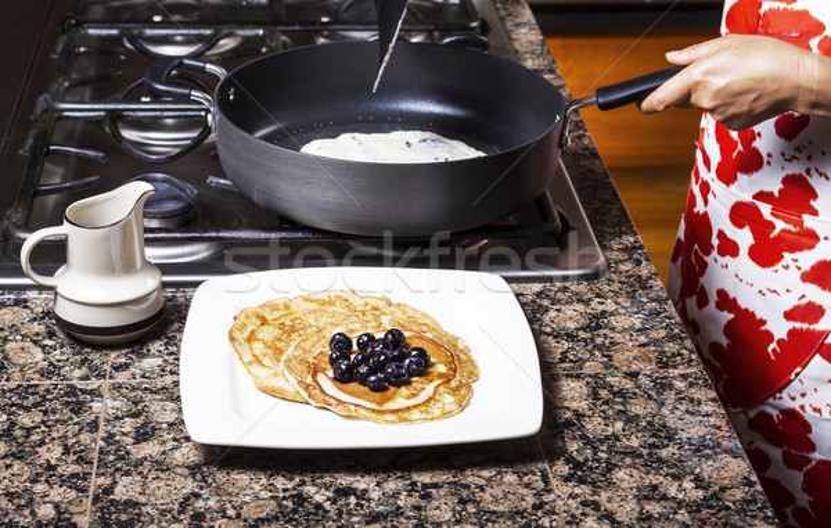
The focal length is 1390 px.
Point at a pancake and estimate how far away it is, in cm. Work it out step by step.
Pixel: (309, 372)
Endpoints: (229, 333), (472, 380)
Apparent span = √((472 - 229)² + (380 - 333)²) = 248 px
Real span ≈ 17.7 cm
Depth = focal length · real span / apparent span = 1390 · 17.7 / 248 = 99.2 cm
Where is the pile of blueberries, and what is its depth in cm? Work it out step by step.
Pixel: (377, 359)
Endpoints: (330, 358), (428, 362)
Apparent span = √((428 - 330)² + (362 - 358)²) = 98 px
Real span ≈ 6.8 cm
Depth = focal length · real span / apparent span = 1390 · 6.8 / 98 = 96.4 cm
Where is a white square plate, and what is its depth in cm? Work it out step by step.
Pixel: (322, 428)
Endpoints: (180, 370), (535, 354)
Apparent span = √((535 - 180)² + (370 - 354)²) = 355 px
Real span ≈ 24.8 cm
Depth = focal length · real span / apparent span = 1390 · 24.8 / 355 = 97.1 cm
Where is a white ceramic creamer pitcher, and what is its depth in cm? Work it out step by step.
Pixel: (104, 268)
Endpoints: (103, 194), (105, 342)
Apparent span = √((105 - 103)² + (342 - 194)²) = 148 px
Real span ≈ 10.7 cm
Depth = focal length · real span / apparent span = 1390 · 10.7 / 148 = 100.5 cm
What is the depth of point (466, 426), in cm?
93.2
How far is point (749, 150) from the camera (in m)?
1.24
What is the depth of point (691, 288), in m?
1.36
